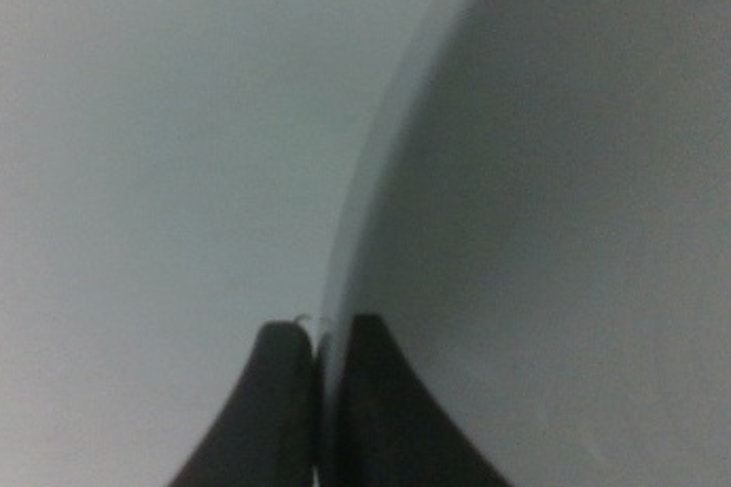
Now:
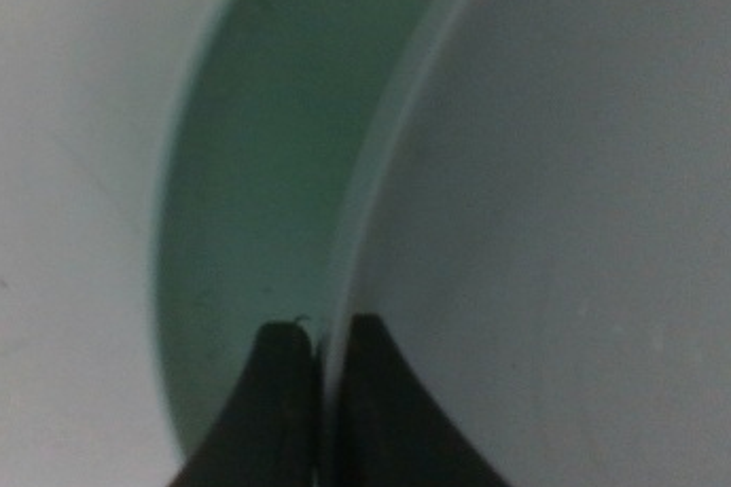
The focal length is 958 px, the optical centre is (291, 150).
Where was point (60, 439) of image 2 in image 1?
out of view
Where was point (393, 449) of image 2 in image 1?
on the gripper
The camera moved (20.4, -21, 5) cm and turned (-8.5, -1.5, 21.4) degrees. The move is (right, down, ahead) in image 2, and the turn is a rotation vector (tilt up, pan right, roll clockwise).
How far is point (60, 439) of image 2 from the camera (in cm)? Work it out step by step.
Same point in image 1: out of view, so can't triangulate
Estimated depth: about 18.4 cm
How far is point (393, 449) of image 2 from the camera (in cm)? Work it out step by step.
Same point in image 1: it moves with the camera, so can't triangulate
Estimated depth: about 8.6 cm
